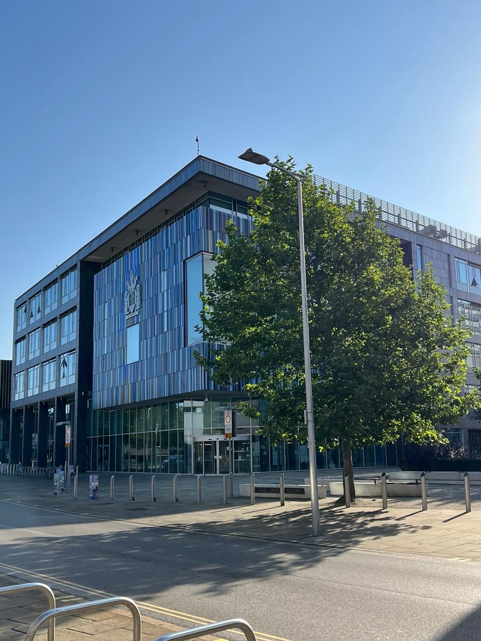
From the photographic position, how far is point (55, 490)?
28531mm

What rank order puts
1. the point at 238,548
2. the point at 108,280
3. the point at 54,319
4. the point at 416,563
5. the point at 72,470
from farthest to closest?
the point at 54,319 > the point at 108,280 > the point at 72,470 > the point at 238,548 > the point at 416,563

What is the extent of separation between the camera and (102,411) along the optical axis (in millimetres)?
54781

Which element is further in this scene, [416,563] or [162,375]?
[162,375]

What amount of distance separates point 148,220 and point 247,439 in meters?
17.5

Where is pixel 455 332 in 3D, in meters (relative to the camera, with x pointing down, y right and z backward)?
(0.40, 6.90, -19.75)

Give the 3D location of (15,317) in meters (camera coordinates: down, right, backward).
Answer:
(-0.37, -27.38, -75.12)

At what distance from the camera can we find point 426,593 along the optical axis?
320 inches

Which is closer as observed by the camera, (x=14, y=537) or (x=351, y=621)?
(x=351, y=621)

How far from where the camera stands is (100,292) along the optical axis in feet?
177

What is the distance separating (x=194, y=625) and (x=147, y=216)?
39943 mm

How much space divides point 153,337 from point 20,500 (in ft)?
63.7

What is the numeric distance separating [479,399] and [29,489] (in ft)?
77.9

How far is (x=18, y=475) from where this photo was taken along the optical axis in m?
52.0

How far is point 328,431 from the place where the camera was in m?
18.1

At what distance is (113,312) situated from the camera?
51.3m

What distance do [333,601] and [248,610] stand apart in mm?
1148

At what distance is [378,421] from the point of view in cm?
1830

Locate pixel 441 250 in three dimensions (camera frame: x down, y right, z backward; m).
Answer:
(-6.32, 18.22, -55.81)

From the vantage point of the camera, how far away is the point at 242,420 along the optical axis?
41594mm

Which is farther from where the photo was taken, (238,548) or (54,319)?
(54,319)

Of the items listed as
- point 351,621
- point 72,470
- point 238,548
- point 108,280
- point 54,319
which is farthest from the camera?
point 54,319

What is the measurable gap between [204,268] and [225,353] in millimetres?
19377
